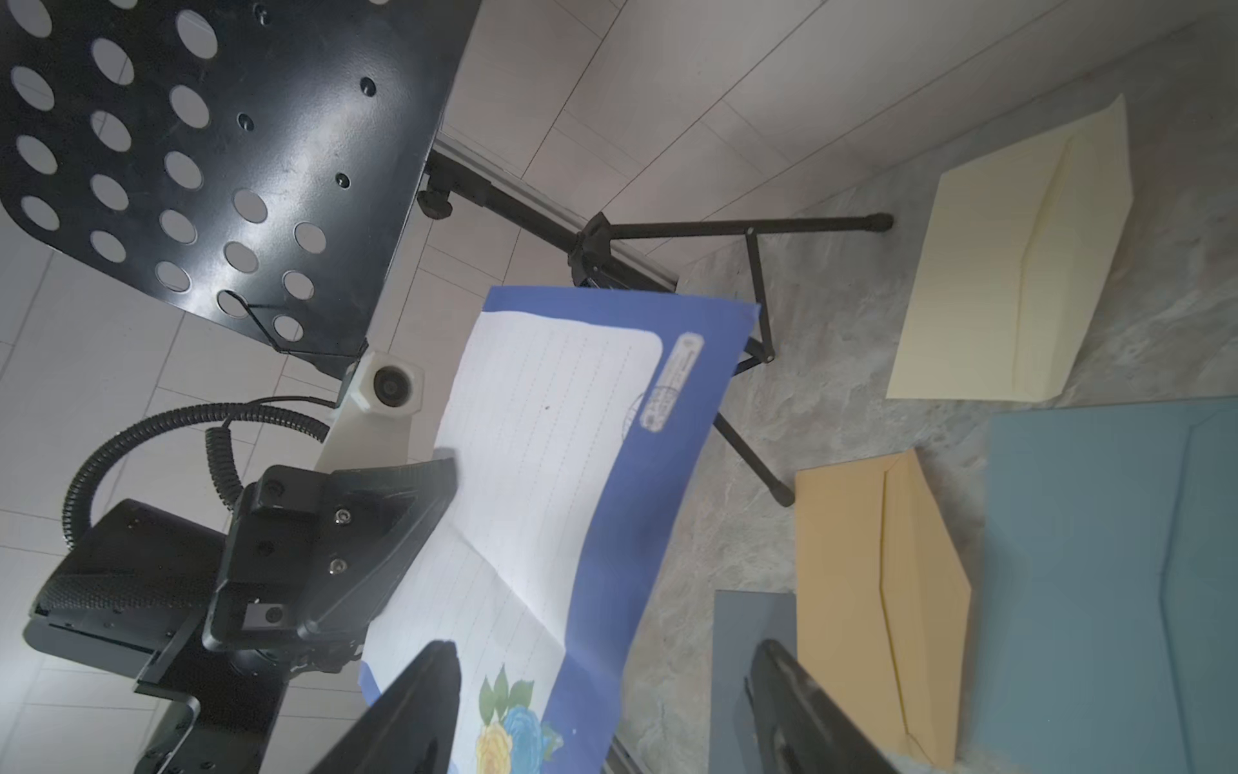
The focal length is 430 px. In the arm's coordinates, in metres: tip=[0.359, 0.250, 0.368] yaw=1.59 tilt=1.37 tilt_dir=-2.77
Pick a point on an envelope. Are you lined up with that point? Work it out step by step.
Envelope: pixel (883, 595)
Where the gripper would land if it went straight down: (1159, 753)
Offset right in the image ≈ -0.106 m
Offset up in the image ≈ 0.106 m
Image right, in the arm's axes = (cos(yaw), sin(yaw)) = (cos(1.59), sin(1.59)) = (-0.019, 1.000)
Image up, in the arm's axes = (-sin(yaw), cos(yaw)) = (-1.000, -0.019)
Move = offset right * image right + offset up * image up = -0.106 * (-0.019, 1.000) + 0.106 * (-1.000, -0.019) = (-0.104, -0.108) m
Goal = tip + move = (0.359, 0.250) + (-0.104, -0.108) = (0.255, 0.142) m
Length of the move = sqrt((-0.104)^2 + (-0.108)^2) = 0.150 m
Lined up (within 0.02 m)? 0.150 >= 0.02, so no
